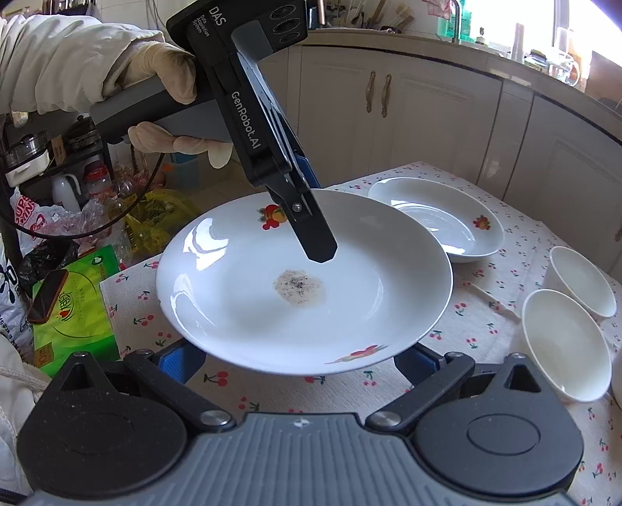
Q: depth of the green box at (74,307)
Report lengths in centimeters. Just the number.
A: 47.5
Q: Does the brown stain at (299,287) surpass 6cm in width?
A: no
Q: How much is the distance from the green box at (74,307) to the brown stain at (299,287) in centimeters? Just the number.
A: 57.8
Q: How far back from the lens is the brown stain at (299,287) in centimeters? Just the number.
A: 17.2
